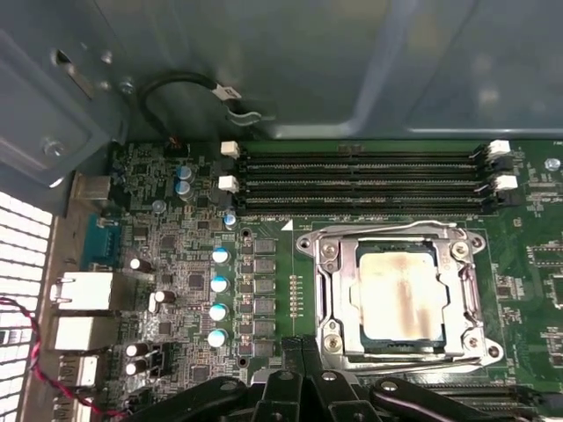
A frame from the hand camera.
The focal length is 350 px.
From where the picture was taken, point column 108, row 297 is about 16 centimetres away.
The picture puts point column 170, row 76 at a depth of 15 centimetres.
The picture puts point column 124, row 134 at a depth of 17 centimetres.
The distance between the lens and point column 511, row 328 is 18 centimetres.
